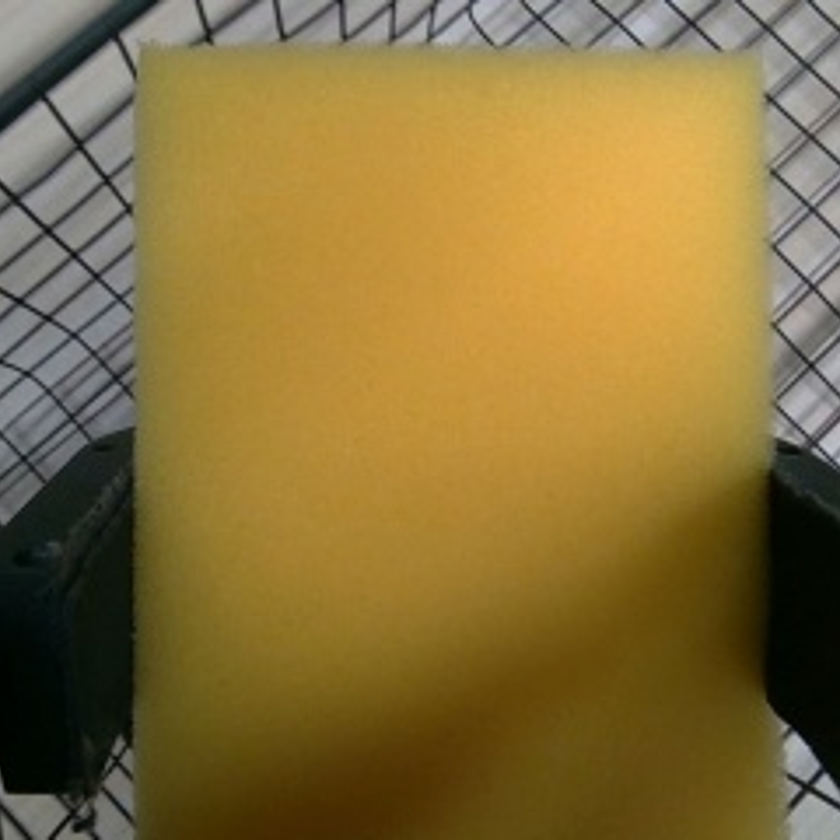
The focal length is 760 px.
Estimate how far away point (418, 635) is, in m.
0.077
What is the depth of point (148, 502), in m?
0.076
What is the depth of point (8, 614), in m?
0.063
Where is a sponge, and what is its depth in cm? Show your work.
Location: (449, 435)
Edges: (138, 442), (768, 442)
Size in the image = 768 − 138 = 630 px
Actual size ≈ 6.5 cm
Depth = focal length × actual size / size in the image = 760 × 6.5 / 630 = 7.8 cm
